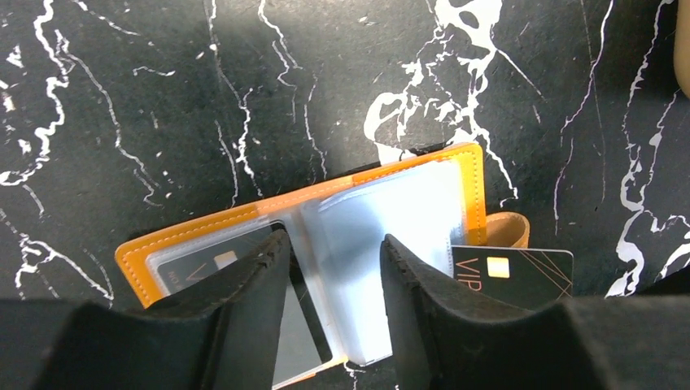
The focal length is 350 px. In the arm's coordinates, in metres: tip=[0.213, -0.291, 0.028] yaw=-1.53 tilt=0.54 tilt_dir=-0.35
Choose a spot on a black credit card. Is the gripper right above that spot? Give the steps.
Black credit card: pixel (523, 276)
Going straight down, the gripper lands at: (332, 238)
Error right in the picture ≈ 0.077 m
Error up in the picture ≈ -0.014 m
Picture right, in the arm's axes = (cos(yaw), sin(yaw)) = (cos(-1.53), sin(-1.53)) = (0.041, -0.999)
Picture up, in the arm's axes = (-sin(yaw), cos(yaw)) = (0.999, 0.041)
Move = error right × picture right + error up × picture up = 0.077 × (0.041, -0.999) + (-0.014) × (0.999, 0.041) = (-0.011, -0.077) m
Target = tip + move = (0.213, -0.291) + (-0.011, -0.077) = (0.202, -0.368) m
Length of the move = √((-0.011)² + (-0.077)²) = 0.078 m
Lined up (within 0.02 m)? 0.078 ≥ 0.02, so no
